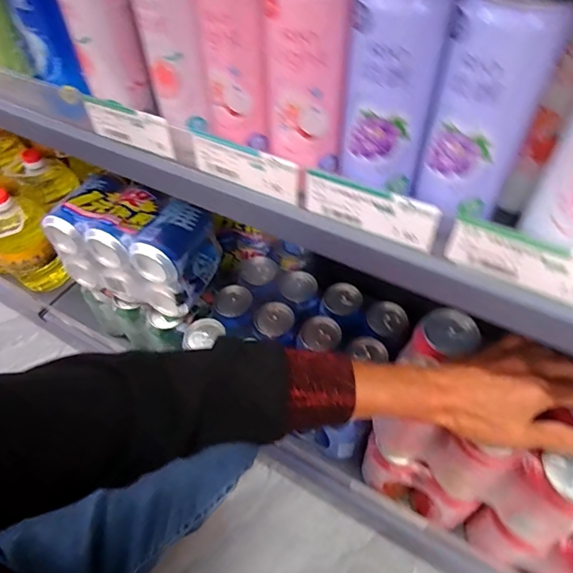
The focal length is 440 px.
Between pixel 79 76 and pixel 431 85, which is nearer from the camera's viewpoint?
pixel 431 85

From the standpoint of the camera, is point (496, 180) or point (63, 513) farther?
point (63, 513)

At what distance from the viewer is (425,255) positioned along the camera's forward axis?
305mm

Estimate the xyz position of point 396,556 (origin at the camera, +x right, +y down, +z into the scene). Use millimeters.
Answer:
(156, 382, 626)

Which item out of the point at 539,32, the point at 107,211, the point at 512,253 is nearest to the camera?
the point at 539,32

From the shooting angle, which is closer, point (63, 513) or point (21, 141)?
point (63, 513)

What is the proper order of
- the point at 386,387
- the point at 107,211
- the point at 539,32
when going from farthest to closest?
the point at 107,211
the point at 386,387
the point at 539,32

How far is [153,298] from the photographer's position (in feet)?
1.872

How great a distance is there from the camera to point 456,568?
61.7 centimetres

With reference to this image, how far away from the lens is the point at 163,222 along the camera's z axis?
526 mm

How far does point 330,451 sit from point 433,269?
33.9cm

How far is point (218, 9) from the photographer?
28.4cm

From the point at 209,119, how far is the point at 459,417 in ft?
1.011

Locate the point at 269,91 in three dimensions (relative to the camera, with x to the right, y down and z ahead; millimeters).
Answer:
(-12, -133, 301)

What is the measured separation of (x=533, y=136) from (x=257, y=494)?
615 millimetres

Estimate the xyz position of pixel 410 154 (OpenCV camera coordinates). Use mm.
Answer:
(83, -88, 294)

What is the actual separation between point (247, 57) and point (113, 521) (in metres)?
0.393

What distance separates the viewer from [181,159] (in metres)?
0.382

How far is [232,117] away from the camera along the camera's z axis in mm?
333

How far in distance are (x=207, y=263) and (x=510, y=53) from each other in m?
0.435

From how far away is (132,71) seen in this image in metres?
0.370

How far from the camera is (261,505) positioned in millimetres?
674

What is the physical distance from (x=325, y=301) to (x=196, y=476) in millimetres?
309
